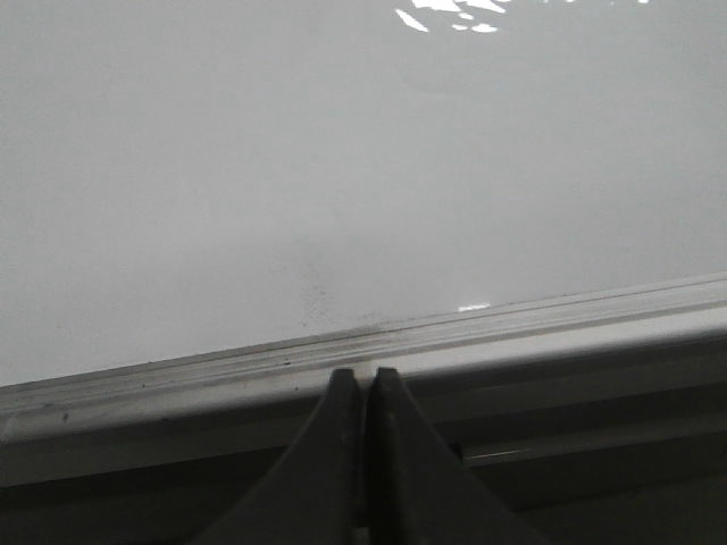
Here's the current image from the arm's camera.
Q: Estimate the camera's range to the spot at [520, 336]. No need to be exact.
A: Approximately 0.18 m.
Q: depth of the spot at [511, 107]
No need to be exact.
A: Approximately 0.19 m.
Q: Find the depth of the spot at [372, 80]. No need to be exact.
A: Approximately 0.19 m.
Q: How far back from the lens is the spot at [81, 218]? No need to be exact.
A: Approximately 0.20 m.
